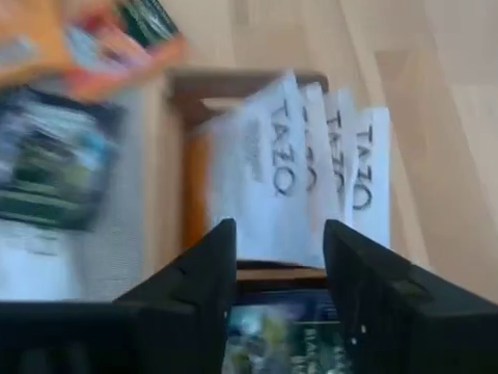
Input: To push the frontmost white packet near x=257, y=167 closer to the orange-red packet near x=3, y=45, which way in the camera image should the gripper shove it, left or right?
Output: left
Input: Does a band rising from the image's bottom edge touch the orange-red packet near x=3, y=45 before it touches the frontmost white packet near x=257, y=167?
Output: no
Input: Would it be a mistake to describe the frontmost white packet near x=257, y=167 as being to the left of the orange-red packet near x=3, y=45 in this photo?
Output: yes
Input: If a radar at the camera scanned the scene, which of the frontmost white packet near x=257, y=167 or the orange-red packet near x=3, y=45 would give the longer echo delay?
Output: the orange-red packet
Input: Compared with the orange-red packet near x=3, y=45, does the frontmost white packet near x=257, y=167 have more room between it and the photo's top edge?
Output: yes
